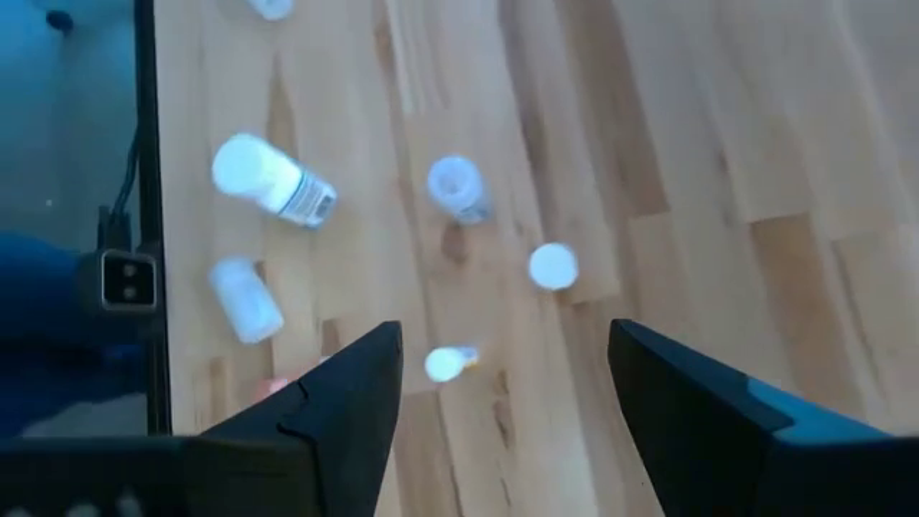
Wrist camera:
**Question:** Which edge of the white bottle at (260, 177), right or left as the camera sees it, should a person grab to hold it at the end nearest the gripper?
**Answer:** right

**Question:** If I poke the white bottle at (260, 177) on its right side, will it slide toward the centre of the photo?
**Answer:** no

